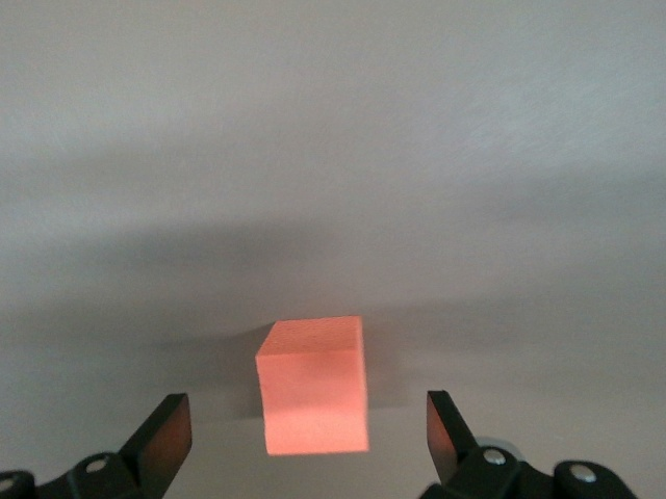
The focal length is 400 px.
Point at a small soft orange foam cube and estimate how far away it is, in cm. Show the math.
Location: (310, 364)
Opposite edges: (261, 390), (366, 383)
Size in the image = √((366 - 261)² + (390 - 383)²) = 105 px
Physical size ≈ 5.6 cm
Depth = focal length × physical size / size in the image = 400 × 5.6 / 105 = 21.3 cm
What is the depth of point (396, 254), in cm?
26.9
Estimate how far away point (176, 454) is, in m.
0.14
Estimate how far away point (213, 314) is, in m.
0.28
